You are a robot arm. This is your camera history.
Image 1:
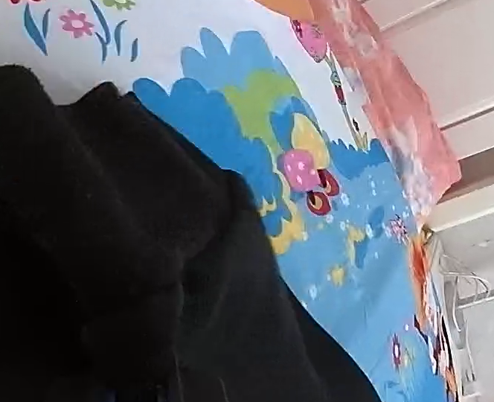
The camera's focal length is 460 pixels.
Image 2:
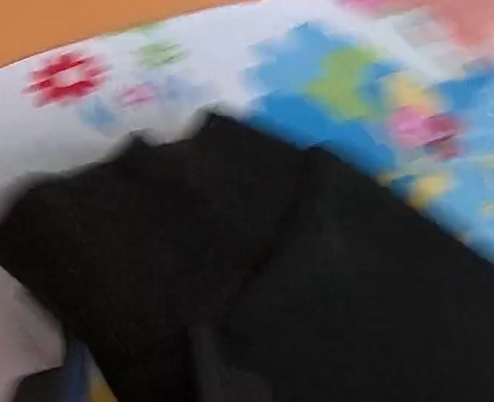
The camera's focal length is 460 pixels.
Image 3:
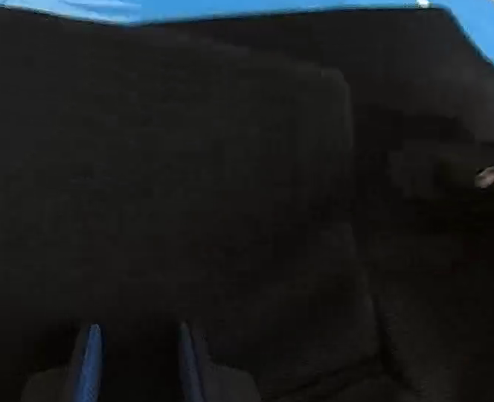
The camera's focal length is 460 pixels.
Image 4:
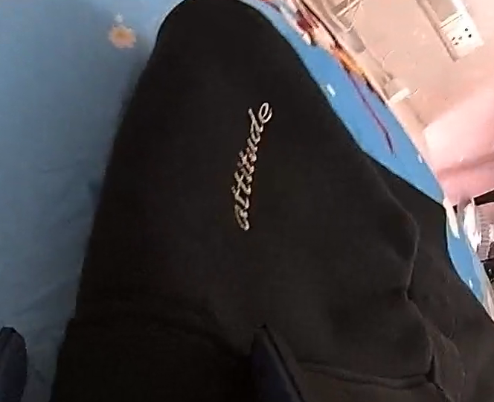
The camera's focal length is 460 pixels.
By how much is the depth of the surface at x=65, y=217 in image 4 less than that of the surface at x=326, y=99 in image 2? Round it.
0.16 meters

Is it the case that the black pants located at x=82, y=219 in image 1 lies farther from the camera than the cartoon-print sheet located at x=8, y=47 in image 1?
no

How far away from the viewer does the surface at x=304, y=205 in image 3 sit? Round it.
approximately 0.15 meters

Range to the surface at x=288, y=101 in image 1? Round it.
approximately 0.41 meters

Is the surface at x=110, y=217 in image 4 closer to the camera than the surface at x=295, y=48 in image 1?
yes

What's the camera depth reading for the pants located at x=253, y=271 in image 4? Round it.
approximately 0.15 meters

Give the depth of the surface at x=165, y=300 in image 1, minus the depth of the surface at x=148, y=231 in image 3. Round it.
-0.02 meters

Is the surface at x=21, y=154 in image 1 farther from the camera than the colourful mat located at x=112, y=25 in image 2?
no

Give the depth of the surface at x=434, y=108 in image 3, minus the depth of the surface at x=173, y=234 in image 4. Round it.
0.10 meters

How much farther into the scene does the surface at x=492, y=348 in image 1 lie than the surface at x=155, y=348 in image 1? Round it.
approximately 0.89 meters

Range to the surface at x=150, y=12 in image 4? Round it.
approximately 0.25 meters

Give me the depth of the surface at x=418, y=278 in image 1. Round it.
approximately 0.58 meters

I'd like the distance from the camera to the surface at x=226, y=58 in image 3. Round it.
approximately 0.16 meters

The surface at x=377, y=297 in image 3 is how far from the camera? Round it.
approximately 0.14 meters

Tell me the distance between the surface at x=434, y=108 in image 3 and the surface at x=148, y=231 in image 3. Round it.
approximately 0.17 meters

